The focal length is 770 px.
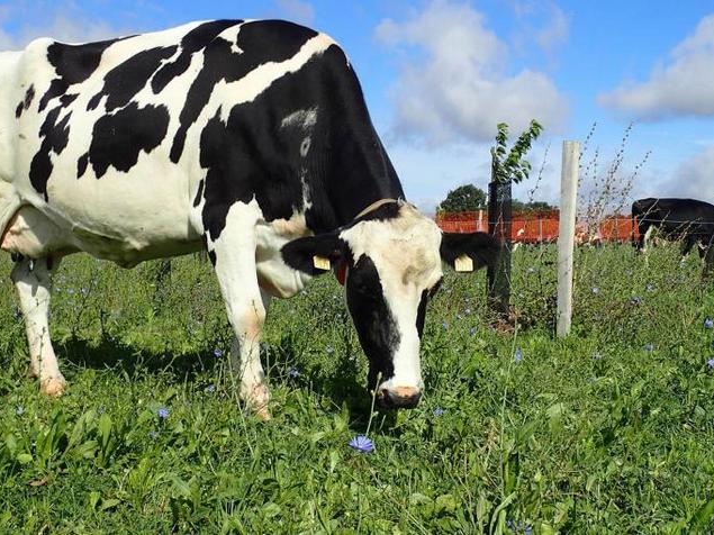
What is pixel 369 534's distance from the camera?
8.90 ft

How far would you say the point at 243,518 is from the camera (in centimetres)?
271

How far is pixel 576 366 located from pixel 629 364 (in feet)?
1.34

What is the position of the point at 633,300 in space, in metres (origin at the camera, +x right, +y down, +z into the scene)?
(2.43, 0.29, 6.75)

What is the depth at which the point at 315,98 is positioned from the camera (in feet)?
15.4

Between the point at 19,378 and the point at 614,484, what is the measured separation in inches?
144

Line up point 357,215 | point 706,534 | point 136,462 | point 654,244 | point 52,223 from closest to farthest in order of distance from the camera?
1. point 706,534
2. point 136,462
3. point 357,215
4. point 52,223
5. point 654,244

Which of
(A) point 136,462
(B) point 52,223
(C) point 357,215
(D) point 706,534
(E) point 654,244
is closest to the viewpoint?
(D) point 706,534

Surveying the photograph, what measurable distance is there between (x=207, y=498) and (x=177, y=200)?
8.21 ft

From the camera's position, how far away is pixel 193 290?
7950mm

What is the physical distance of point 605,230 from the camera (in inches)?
322

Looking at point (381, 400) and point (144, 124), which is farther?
point (144, 124)

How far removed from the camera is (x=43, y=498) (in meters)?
2.92

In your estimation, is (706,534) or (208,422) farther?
(208,422)

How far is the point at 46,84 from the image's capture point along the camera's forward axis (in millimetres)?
5640

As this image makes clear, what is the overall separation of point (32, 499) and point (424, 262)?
2.05 m

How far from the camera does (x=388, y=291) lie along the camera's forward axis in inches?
150

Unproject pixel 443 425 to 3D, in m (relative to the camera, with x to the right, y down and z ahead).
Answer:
(0.42, 0.76, 3.70)

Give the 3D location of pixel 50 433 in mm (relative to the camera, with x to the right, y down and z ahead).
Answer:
(-1255, 678, 3146)

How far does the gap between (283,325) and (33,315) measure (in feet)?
6.54

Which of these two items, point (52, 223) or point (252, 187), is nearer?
point (252, 187)

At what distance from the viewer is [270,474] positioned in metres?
3.11

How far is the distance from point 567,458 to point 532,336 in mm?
3506
